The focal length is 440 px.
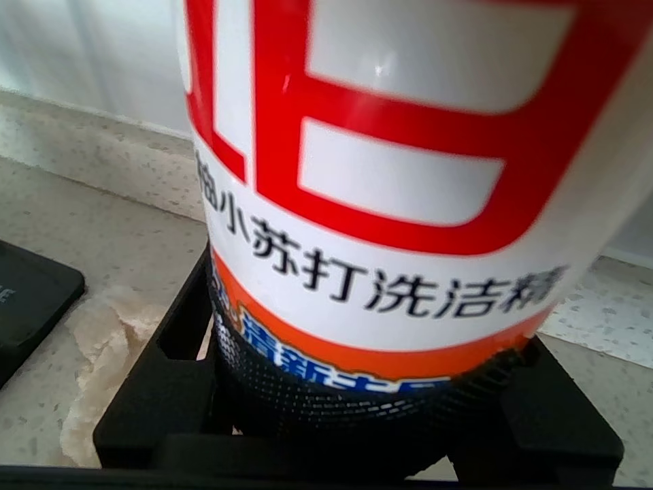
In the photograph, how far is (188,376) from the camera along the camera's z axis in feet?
0.269

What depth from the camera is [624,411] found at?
172 millimetres

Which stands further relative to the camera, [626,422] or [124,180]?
[124,180]

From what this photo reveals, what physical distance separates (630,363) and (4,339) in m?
0.251

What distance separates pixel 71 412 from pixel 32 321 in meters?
0.045

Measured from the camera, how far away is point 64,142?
23.0cm

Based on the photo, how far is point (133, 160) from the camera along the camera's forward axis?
22.2cm

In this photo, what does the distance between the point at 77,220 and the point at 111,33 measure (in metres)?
0.091

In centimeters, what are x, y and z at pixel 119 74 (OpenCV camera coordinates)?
(-10.3, -8.5, 21.3)

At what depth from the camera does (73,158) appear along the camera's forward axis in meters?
0.233

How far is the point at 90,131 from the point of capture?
0.732 ft

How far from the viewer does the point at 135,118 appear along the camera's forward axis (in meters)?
0.225

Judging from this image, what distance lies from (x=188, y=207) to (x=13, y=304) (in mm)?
90

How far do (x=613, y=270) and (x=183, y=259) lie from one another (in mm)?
182

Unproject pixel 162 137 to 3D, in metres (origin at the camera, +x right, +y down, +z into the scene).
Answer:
(-0.085, -0.055, 0.222)

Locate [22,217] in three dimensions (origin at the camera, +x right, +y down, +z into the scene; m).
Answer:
(-0.155, -0.014, 0.214)

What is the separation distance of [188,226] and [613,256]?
0.623 ft

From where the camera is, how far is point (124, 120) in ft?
0.747

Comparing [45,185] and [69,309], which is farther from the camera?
[45,185]

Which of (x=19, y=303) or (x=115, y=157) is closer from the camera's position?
(x=19, y=303)

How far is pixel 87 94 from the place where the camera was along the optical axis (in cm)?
22.5
